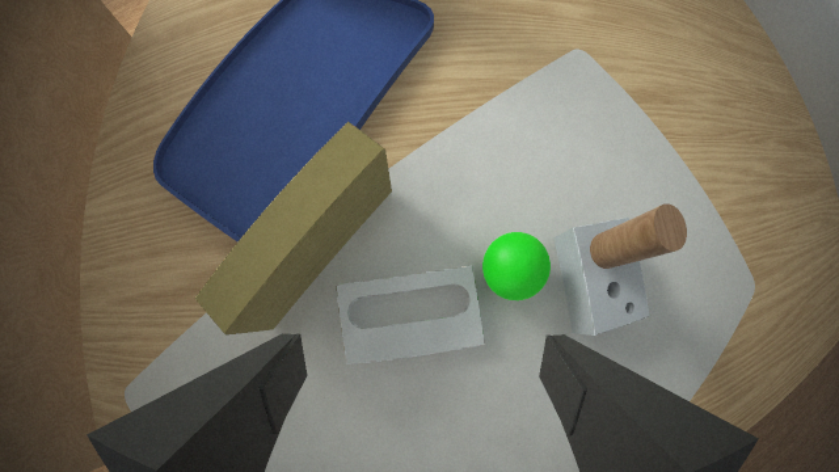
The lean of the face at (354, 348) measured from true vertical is 90°.
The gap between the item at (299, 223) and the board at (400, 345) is 1.5 centimeters.
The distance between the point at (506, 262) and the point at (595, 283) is 6.4 centimeters.
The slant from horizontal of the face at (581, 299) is 89°.
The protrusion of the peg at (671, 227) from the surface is 6.6 centimeters.
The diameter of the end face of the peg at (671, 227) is 2.4 centimeters.
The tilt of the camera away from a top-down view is 12°.
